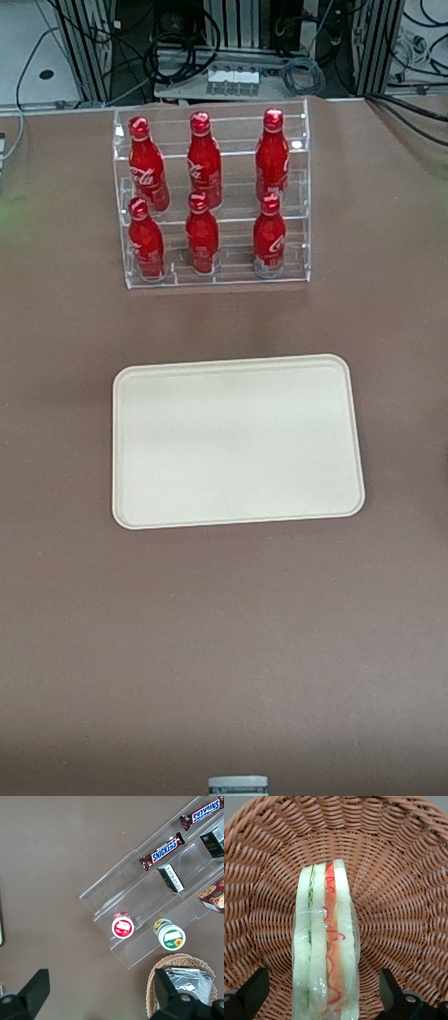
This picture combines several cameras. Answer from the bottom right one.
Which of these two is further from the camera: point x=288, y=1006, the sandwich at x=325, y=947?
[A] the sandwich at x=325, y=947
[B] point x=288, y=1006
B
How far is point x=389, y=937 from where the picture was taken?
[A] 46.6 cm
[B] 11.4 cm
[C] 94.5 cm
[D] 23.0 cm
D
I'd like to know the distance between point x=335, y=923 and the sandwich at x=325, y=947.
[A] 4.5 cm
[B] 2.1 cm
B
Point x=429, y=856 closer than point x=335, y=923?
[A] Yes
[B] No
B
Give me the range from the camera to point x=440, y=912.
[A] 55.3 cm
[B] 34.1 cm
[C] 12.9 cm
[D] 21.0 cm
D
which is deeper point x=446, y=866 or point x=224, y=810
[A] point x=224, y=810
[B] point x=446, y=866
A
